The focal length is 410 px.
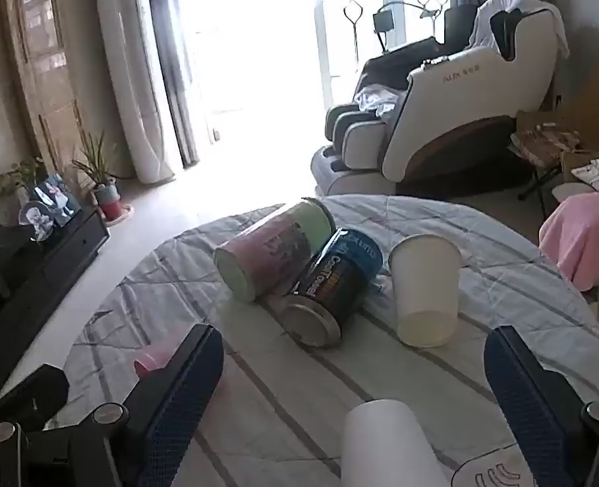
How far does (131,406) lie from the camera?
0.260 feet

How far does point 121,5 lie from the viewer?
2077 mm

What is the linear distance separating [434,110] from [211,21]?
2248mm

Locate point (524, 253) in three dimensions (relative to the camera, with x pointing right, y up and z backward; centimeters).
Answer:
(25.6, -1.4, -41.5)

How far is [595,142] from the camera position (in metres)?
1.428

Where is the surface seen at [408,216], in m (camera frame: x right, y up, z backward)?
(0.144, 0.036, -0.522)

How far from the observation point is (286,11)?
110.09 inches

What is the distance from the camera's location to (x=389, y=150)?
1.714m

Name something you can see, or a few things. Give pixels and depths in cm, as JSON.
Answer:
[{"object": "low black cabinet", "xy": [30, 262], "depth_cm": 154.6}, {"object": "white paper cup", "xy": [426, 289], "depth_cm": 33.2}, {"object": "white tower air conditioner", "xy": [129, 58], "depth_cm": 227.7}, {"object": "massage chair", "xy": [458, 104], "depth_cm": 161.3}, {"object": "green-and-pink canister", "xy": [274, 256], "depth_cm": 41.7}, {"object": "blue can", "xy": [333, 295], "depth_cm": 34.6}]

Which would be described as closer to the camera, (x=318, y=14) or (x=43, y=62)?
(x=43, y=62)

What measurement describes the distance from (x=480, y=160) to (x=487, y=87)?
36.9cm

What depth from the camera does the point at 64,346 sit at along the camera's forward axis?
142.6 cm

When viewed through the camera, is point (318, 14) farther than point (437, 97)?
Yes

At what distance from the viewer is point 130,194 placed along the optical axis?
260.4cm

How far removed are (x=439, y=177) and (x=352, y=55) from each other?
1334mm

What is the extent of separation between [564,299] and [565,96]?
2.339 m

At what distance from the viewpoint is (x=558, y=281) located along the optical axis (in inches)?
14.55

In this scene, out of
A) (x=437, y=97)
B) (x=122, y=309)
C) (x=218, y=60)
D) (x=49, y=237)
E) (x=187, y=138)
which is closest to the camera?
(x=122, y=309)
